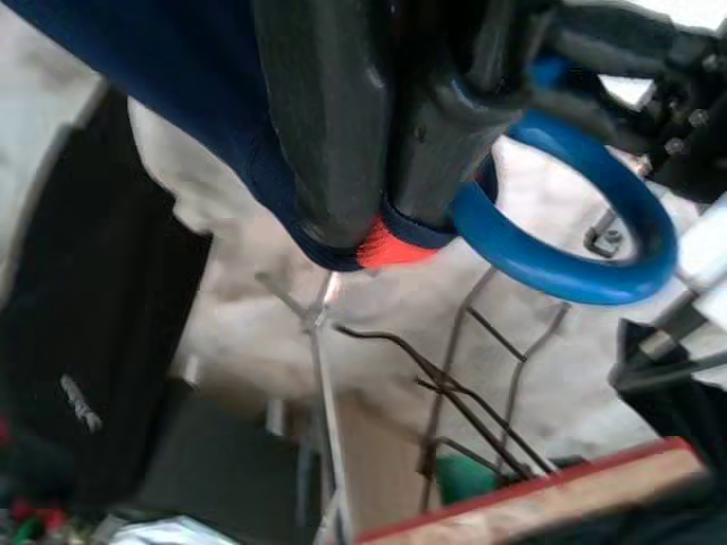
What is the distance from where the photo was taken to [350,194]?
0.229ft

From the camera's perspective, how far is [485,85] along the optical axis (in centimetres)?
6.8

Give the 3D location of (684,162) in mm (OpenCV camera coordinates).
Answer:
(106, -39, 147)

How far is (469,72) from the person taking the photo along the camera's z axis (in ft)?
0.217

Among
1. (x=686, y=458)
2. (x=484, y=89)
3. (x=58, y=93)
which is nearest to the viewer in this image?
(x=484, y=89)

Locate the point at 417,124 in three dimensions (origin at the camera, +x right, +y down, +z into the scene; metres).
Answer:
(0.009, -0.024, 0.070)

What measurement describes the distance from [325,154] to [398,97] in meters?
0.015

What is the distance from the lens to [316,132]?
69mm

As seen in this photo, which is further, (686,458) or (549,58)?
(686,458)

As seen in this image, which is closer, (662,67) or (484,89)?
(484,89)

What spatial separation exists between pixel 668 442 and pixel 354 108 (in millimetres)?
800

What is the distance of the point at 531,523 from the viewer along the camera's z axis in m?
0.794

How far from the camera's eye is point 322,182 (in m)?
0.070

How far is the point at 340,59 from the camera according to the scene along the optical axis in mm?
64

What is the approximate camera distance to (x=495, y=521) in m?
0.787

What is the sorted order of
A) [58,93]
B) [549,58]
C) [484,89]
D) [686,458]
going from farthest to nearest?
[58,93] → [686,458] → [549,58] → [484,89]

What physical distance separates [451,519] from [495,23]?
2.753ft

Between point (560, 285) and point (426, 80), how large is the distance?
0.136 feet

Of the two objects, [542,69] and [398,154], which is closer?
[398,154]

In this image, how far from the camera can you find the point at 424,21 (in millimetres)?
67

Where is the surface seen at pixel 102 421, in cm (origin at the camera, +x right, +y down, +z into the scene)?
(-30.1, 16.2, 52.5)
